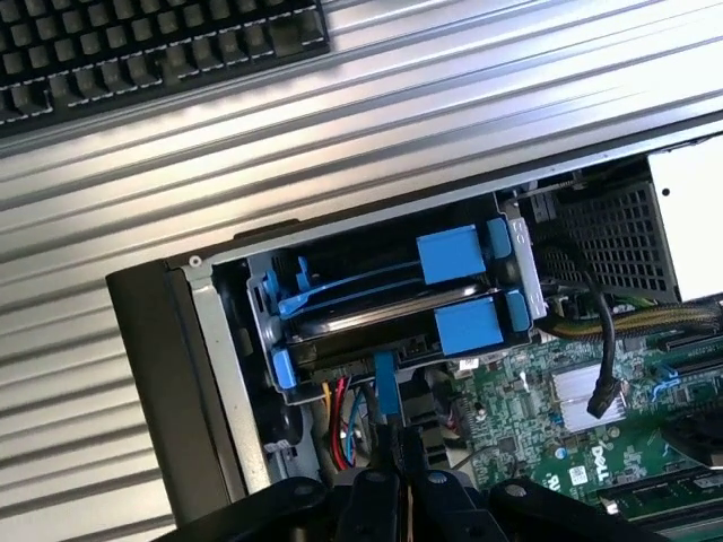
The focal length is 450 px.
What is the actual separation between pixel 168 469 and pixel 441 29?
13.76 inches

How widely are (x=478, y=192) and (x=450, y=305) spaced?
50mm

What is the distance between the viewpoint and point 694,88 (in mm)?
342

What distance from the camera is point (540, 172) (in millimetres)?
177

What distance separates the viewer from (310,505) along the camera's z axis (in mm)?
96

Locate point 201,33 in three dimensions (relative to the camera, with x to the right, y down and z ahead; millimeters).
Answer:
(-115, -176, 318)

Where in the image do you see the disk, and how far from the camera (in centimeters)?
(368,317), 20.2 centimeters

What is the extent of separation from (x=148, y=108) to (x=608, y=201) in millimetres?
335

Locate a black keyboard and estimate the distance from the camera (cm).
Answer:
(147, 46), 32.0 cm

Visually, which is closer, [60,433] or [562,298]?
[562,298]

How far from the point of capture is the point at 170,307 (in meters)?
0.182

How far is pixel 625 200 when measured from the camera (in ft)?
0.667

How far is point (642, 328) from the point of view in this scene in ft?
0.815

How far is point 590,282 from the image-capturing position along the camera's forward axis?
0.799 ft

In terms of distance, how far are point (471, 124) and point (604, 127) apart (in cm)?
10.5

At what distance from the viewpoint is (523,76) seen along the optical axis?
34.7cm

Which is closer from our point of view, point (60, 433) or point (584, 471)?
point (584, 471)

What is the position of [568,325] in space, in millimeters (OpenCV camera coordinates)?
(120, 29, 256)

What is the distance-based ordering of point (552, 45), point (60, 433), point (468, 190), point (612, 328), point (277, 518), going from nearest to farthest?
point (277, 518), point (468, 190), point (612, 328), point (552, 45), point (60, 433)
